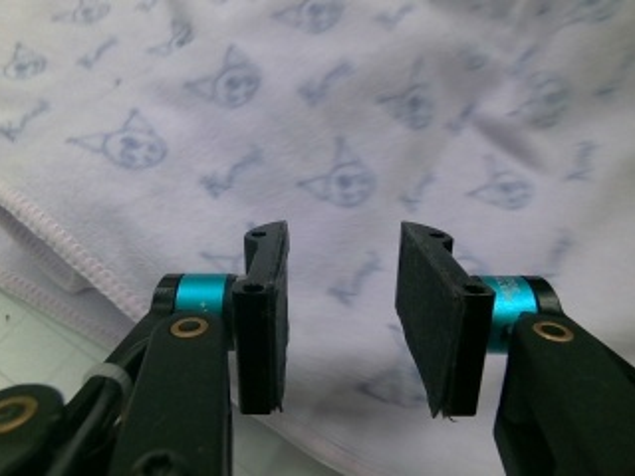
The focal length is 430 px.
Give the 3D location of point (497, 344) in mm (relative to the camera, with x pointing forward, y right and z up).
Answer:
(81, 33, -20)

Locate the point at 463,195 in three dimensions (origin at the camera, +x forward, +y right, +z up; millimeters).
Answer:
(189, 63, 18)

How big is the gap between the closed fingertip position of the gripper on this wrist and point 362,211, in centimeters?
6.9

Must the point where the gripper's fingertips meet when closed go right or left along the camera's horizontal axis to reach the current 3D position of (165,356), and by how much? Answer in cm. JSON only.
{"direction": "left", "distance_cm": 2.7}

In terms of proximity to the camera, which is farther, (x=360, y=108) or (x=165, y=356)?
(x=360, y=108)

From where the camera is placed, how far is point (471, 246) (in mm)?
175

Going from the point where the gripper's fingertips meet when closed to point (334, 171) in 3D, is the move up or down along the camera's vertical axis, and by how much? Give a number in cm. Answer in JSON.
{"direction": "up", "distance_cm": 3.6}

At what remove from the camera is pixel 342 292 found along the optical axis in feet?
0.519

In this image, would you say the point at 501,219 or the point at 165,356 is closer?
the point at 165,356

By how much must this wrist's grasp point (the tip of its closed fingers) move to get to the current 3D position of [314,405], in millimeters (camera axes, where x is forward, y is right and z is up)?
(22, -6, -45)

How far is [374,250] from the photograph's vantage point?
171 mm

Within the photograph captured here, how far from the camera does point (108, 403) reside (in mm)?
58

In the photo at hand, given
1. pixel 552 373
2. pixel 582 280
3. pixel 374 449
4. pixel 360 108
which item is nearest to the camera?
pixel 552 373

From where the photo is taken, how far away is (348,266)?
0.544ft

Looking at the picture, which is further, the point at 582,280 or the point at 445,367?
the point at 582,280

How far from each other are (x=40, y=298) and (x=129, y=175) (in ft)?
0.191

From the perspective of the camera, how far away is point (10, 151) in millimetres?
182

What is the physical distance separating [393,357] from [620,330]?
0.082 meters

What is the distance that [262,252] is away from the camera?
0.088m

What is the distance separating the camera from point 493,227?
0.179 metres

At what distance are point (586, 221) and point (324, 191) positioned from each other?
110 mm

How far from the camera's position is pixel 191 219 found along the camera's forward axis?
0.552 feet

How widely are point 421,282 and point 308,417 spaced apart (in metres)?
0.071

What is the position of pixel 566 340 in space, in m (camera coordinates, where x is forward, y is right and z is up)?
(0.068, 0.039, -0.016)

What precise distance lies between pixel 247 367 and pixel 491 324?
4.3 cm

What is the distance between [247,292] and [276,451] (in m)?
0.084

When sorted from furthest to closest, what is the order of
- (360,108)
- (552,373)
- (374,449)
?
(360,108) > (374,449) > (552,373)
